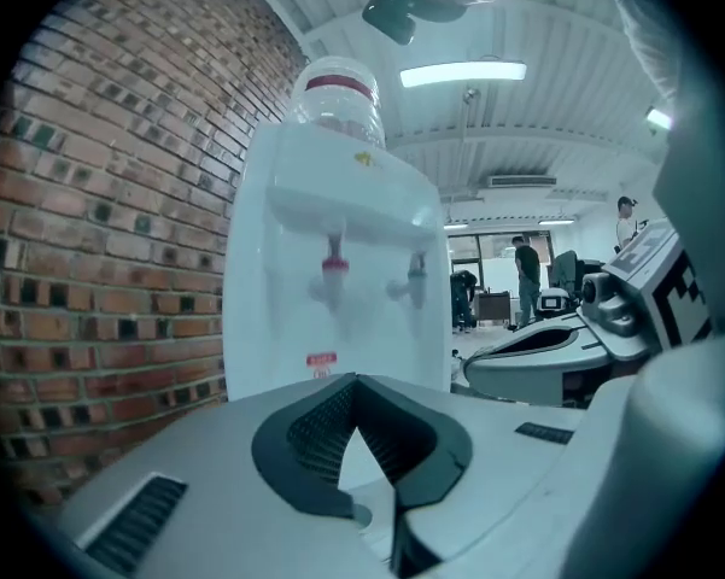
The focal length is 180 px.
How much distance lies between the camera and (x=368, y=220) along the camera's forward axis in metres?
0.204

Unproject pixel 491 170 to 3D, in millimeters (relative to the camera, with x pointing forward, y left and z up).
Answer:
(2490, -2331, 2093)

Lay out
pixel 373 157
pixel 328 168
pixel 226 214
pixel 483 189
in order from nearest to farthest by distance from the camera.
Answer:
pixel 328 168
pixel 373 157
pixel 226 214
pixel 483 189

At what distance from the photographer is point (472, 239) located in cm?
475.3

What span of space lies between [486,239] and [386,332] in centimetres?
587.1

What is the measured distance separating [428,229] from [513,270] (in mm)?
5753

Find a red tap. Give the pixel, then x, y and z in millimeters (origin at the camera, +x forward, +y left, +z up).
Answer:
[334, 263], at (148, 23, 21)

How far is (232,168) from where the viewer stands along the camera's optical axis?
17.92 inches

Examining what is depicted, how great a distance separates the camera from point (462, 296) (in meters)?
3.159

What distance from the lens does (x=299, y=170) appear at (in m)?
0.155

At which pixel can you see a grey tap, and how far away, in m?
(417, 274), 0.205 m

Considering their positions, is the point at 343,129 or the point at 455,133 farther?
the point at 455,133

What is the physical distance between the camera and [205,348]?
0.406 m

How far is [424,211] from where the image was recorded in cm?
24.6

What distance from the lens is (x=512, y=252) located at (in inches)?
172.37

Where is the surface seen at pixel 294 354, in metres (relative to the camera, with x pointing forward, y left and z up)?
(0.173, 0.068, -0.066)

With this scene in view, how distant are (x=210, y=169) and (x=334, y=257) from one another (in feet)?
1.959

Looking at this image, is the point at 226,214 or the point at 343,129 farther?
the point at 226,214

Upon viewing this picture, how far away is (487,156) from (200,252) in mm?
3671
